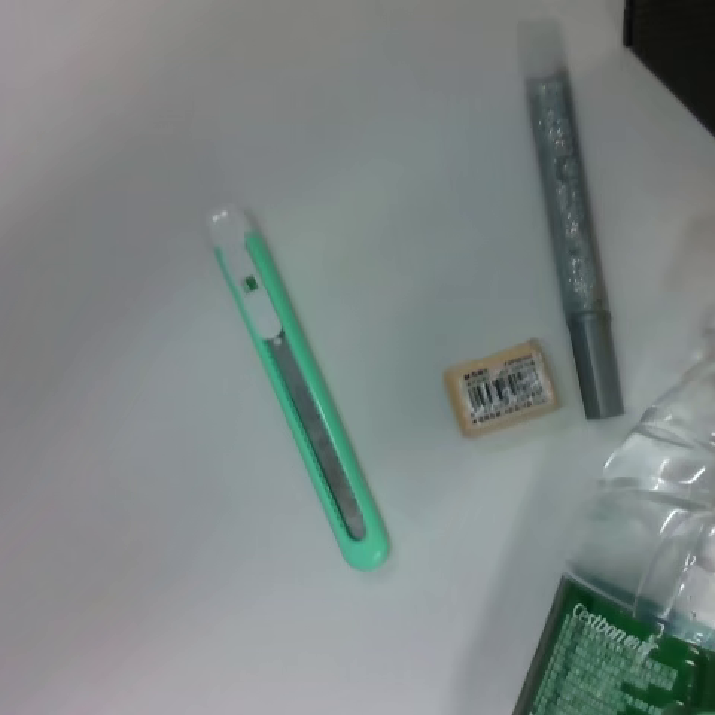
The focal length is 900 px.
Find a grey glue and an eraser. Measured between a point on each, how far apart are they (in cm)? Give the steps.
Grey glue: at (572, 292), depth ≈ 28.2 cm
Eraser: at (504, 388), depth ≈ 28.1 cm
Gap across the image ≈ 3.7 cm
Depth gap = 28.2 - 28.1 = 0.1 cm
Straight-line distance = sqrt(gap across the image^2 + depth gap^2) = sqrt(3.7^2 + 0.1^2) = 3.7 cm
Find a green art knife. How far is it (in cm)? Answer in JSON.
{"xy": [300, 410], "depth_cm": 29.5}
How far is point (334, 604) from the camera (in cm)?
29.0
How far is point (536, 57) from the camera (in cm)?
29.9
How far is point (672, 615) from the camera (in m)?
0.22
